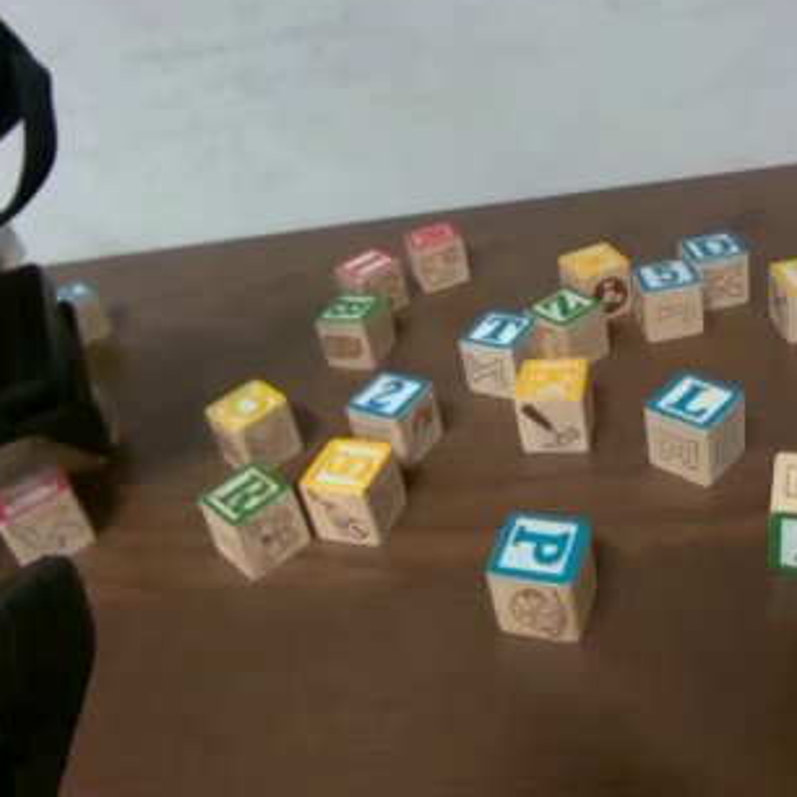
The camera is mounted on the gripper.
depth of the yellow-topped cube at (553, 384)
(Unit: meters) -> About 0.367 m from the camera.
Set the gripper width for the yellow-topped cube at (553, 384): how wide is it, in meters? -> Looks like 0.032 m.
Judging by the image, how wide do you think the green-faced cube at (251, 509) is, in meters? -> About 0.036 m, judging by the image.
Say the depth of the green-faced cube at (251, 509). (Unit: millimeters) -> That's 329 mm.
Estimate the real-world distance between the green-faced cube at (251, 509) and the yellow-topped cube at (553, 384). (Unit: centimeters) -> The distance is about 13.4 cm.
